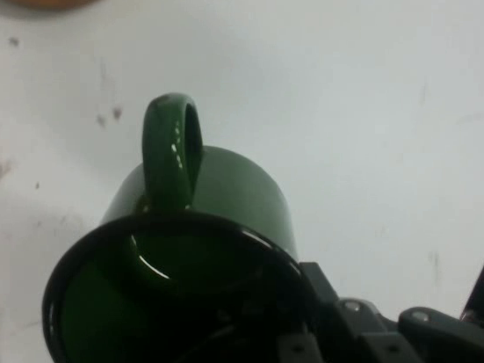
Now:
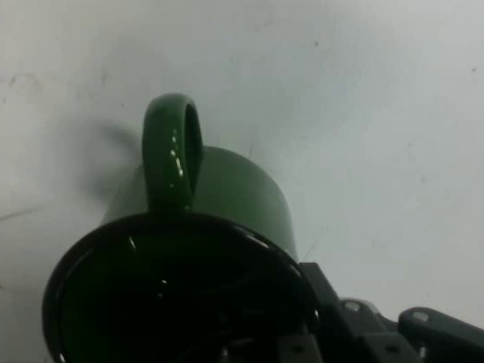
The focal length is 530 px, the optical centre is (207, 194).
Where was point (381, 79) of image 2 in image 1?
[328, 229]
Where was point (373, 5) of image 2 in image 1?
[321, 180]
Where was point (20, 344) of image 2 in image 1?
out of view
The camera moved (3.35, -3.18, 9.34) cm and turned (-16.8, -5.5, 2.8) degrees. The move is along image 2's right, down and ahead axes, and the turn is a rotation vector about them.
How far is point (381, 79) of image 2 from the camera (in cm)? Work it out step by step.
Match in image 1: (328, 229)
Lens distortion: small
Corrected for the turn = (328, 229) rotated by (16.8, 5.5, -2.8) degrees = (385, 62)
Shift in y = 62 − 79 = -17 px
Pixels from centre = 62 − 194 = -132 px
Depth = (focal length × move down − pixels from centre × move ahead) ÷ shift = (530 × (-3.18) − (-132) × 9.34) ÷ (-17) = (-1685.4 − (-1232.88)) ÷ (-17) = -452.52 ÷ (-17) = 26.6 cm
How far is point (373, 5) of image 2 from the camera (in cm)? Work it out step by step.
Match in image 1: (321, 180)
Lens distortion: small
Corrected for the turn = (321, 180) rotated by (16.8, 5.5, -2.8) degrees = (379, 8)
Shift in x = 379 − 373 = 6 px, too small to triangulate
Depth by eye ≈ 25.7 cm
